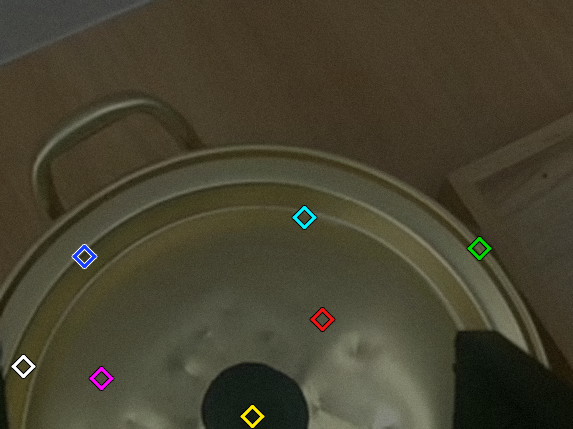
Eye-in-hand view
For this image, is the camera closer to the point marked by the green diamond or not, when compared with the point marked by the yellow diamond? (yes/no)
No.
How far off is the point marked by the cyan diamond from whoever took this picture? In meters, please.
~0.255 meters.
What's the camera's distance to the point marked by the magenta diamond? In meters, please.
~0.236 meters.
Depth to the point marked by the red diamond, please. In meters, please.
~0.239 meters.
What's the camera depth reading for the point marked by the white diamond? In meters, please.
~0.238 meters.
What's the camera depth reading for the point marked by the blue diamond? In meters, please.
~0.247 meters.
